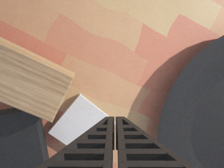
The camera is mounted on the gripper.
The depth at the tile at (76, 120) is 172 millimeters.
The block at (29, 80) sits 126 millimeters from the camera.
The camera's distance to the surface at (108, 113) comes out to 185 millimeters.
